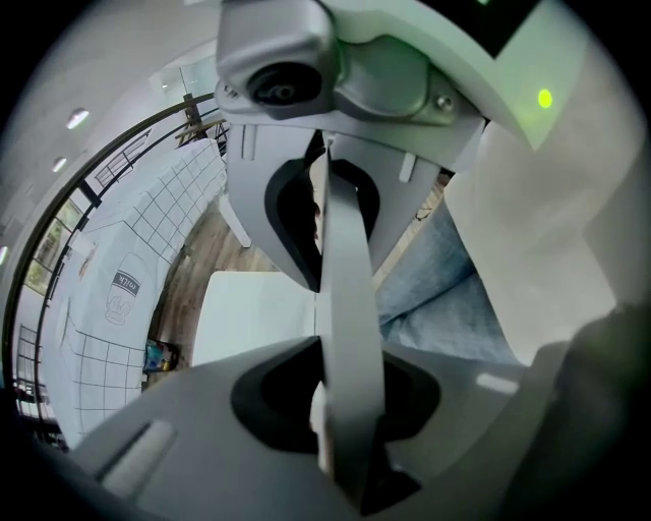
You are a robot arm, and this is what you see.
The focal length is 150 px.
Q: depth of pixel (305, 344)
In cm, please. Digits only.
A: 7.2
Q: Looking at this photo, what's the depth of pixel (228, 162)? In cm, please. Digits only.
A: 6.6
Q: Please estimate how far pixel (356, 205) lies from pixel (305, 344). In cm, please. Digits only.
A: 7.6
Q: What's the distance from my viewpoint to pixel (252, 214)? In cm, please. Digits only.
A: 8.6
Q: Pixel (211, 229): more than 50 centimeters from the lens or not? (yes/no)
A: Yes.
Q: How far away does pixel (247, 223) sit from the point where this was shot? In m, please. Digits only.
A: 0.091
